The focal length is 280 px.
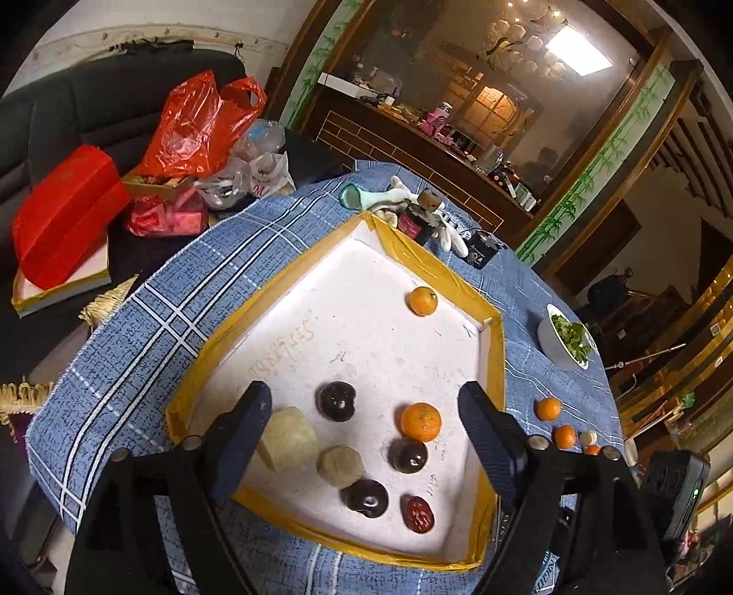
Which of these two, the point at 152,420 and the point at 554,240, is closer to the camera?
the point at 152,420

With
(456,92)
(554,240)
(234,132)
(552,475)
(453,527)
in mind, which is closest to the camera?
(552,475)

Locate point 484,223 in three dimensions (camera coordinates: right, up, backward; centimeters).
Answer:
(54.6, 39.1, -117.4)

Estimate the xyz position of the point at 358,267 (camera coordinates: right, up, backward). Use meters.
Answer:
(-0.008, 0.046, -0.316)

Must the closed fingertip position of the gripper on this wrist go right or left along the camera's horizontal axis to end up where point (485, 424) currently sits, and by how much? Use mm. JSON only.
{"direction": "right", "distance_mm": 41}

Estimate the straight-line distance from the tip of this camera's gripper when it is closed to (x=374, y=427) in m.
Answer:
0.094

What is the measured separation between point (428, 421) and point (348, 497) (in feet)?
0.278

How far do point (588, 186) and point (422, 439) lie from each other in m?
1.512

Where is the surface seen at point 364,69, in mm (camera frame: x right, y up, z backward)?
(-3, 1236, -1063)

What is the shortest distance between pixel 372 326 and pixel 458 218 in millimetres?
486

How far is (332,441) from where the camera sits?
181 millimetres

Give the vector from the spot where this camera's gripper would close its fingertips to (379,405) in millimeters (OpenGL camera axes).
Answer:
(11, -44, -89)

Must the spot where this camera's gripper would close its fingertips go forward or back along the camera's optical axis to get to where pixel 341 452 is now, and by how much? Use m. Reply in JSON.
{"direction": "forward", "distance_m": 0.033}

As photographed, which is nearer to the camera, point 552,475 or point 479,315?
point 552,475

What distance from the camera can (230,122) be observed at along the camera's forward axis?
523 millimetres

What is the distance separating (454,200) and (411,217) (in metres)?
0.902

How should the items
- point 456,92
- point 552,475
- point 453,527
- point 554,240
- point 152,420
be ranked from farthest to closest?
point 554,240 > point 456,92 > point 453,527 > point 152,420 > point 552,475

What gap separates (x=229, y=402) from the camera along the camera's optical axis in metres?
0.163

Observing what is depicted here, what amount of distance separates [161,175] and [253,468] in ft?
2.353

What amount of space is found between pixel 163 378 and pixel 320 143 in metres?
1.343

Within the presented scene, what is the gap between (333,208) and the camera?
0.367 m

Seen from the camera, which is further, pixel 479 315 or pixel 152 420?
pixel 479 315

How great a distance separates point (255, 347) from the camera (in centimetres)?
19.7

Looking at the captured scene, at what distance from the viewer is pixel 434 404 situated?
0.248m

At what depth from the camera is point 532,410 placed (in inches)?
12.61

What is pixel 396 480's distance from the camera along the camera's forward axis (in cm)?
18.2

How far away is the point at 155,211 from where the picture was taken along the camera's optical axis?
1.673 feet
